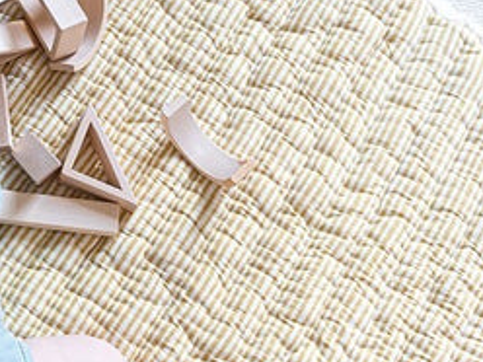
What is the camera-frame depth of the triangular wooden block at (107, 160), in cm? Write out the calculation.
Edge pixels: (85, 108), (132, 211)
Actual size across the line of sight ≈ 13.4 cm
Size in the image = √((132 − 85)² + (211 − 108)²) = 113 px
Focal length ≈ 1050 px
Distance = focal length × actual size ÷ size in the image = 1050 × 13.4 ÷ 113 = 124.5 cm
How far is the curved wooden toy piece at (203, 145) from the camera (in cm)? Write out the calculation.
Edge pixels: (163, 107), (239, 181)
Actual size across the line of sight ≈ 12.7 cm
Size in the image = √((239 − 163)² + (181 − 107)²) = 106 px
Distance = focal length × actual size ÷ size in the image = 1050 × 12.7 ÷ 106 = 125.8 cm
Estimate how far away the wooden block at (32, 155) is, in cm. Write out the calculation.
Edge pixels: (15, 137), (49, 178)
Actual size across the line of sight ≈ 6.3 cm
Size in the image = √((49 − 15)² + (178 − 137)²) = 53 px
Distance = focal length × actual size ÷ size in the image = 1050 × 6.3 ÷ 53 = 124.8 cm
